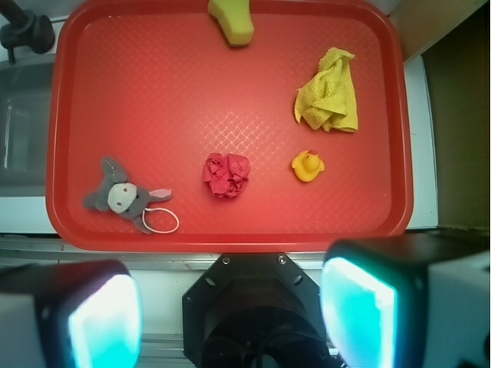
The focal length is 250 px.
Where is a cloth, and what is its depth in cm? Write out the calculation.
Position in the image: (327, 93)
Opposite edges: (326, 54), (326, 130)
Size in pixels = 130 - 54 = 76 px
Actual size ≈ 8.4 cm
Distance from the camera = focal length × actual size / size in pixels = 250 × 8.4 / 76 = 27.6 cm
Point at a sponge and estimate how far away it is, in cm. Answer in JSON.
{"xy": [232, 18], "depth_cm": 27.6}
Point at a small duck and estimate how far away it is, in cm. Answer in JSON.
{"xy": [307, 165], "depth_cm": 27.2}
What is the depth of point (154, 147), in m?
0.286
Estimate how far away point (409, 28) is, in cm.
27.5
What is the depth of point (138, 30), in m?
0.295
